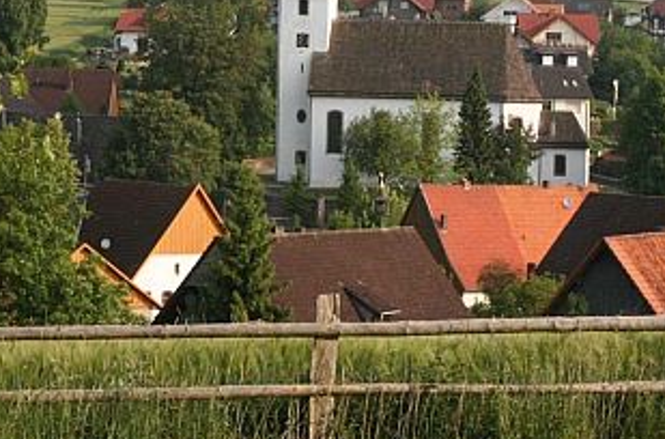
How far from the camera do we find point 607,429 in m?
9.97

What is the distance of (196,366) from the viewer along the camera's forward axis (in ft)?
34.1

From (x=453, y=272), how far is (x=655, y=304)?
24539mm

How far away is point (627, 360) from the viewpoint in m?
10.7

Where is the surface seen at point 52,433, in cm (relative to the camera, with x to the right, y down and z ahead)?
(-147, 113, 957)

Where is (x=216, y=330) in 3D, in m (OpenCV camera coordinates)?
(-0.64, 0.61, 10.04)

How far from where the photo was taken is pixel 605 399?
32.9 ft

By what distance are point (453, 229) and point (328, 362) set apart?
57.2 m

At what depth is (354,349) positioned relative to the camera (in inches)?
422

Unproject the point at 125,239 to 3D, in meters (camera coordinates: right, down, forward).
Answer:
(-7.11, 0.70, 62.20)

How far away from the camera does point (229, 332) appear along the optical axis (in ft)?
33.0

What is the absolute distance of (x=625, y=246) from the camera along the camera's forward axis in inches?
1686

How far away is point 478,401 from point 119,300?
27676 millimetres

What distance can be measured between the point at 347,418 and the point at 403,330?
0.62m

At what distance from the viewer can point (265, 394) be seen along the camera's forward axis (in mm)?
9782

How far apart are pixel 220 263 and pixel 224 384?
105 feet

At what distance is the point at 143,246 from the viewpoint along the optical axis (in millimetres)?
61455

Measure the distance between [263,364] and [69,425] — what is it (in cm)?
139
